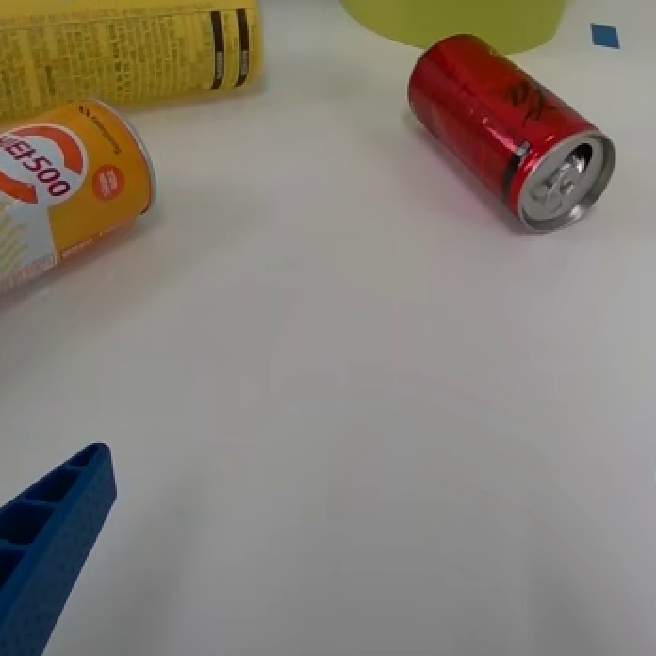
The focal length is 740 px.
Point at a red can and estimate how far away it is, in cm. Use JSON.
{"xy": [545, 163], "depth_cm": 31.0}
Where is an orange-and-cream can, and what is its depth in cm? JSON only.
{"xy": [17, 206], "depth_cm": 24.9}
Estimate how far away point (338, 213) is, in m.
0.336
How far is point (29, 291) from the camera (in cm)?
27.8
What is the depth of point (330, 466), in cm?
23.5
